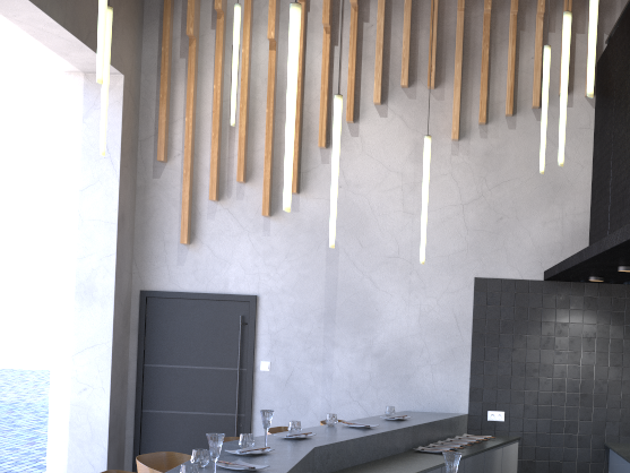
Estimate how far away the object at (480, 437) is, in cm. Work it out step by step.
Edge pixels: (462, 436), (492, 438)
True span ≈ 26.2 cm
Span in pixels = sqrt((492 - 462)^2 + (438 - 436)^2) = 30 px
Focal length ≈ 1000 px
Depth = focal length * true span / span in pixels = 1000 * 26.2 / 30 = 873.3 cm
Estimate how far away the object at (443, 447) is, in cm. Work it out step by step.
Edge pixels: (420, 449), (463, 444)
True span ≈ 32.5 cm
Span in pixels = sqrt((463 - 420)^2 + (449 - 444)^2) = 43 px
Depth = focal length * true span / span in pixels = 1000 * 32.5 / 43 = 755.8 cm
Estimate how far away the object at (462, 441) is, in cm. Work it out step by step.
Edge pixels: (446, 439), (485, 439)
True span ≈ 31.5 cm
Span in pixels = 485 - 446 = 39 px
Depth = focal length * true span / span in pixels = 1000 * 31.5 / 39 = 807.7 cm
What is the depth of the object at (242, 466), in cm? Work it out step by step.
Edge pixels: (214, 463), (267, 468)
True span ≈ 26.3 cm
Span in pixels = sqrt((267 - 214)^2 + (468 - 463)^2) = 53 px
Depth = focal length * true span / span in pixels = 1000 * 26.3 / 53 = 496.2 cm
